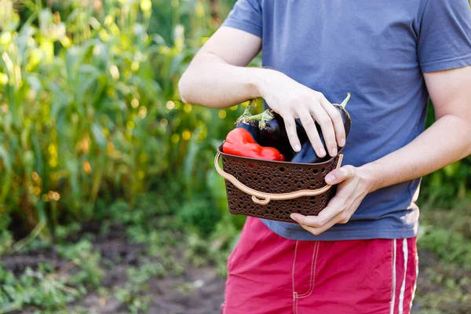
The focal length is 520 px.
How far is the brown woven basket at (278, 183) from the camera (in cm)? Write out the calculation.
Opposite edges: (222, 176), (337, 185)
True size ≈ 22.9 cm
Apparent size = √((337 - 222)² + (185 - 176)²) = 115 px
Distance = focal length · true size / apparent size = 520 · 22.9 / 115 = 103.5 cm
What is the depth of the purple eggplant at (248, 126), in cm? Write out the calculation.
Opposite edges: (255, 99), (256, 142)
True size ≈ 9.1 cm
Apparent size = √((256 - 255)² + (142 - 99)²) = 43 px
Distance = focal length · true size / apparent size = 520 · 9.1 / 43 = 110.0 cm
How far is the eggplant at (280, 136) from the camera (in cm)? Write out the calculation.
Opposite edges: (266, 121), (302, 145)
True size ≈ 8.9 cm
Apparent size = √((302 - 266)² + (145 - 121)²) = 43 px
Distance = focal length · true size / apparent size = 520 · 8.9 / 43 = 107.6 cm
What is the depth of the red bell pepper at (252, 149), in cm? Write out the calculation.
Opposite edges: (222, 146), (284, 156)
True size ≈ 12.8 cm
Apparent size = √((284 - 222)² + (156 - 146)²) = 63 px
Distance = focal length · true size / apparent size = 520 · 12.8 / 63 = 105.7 cm
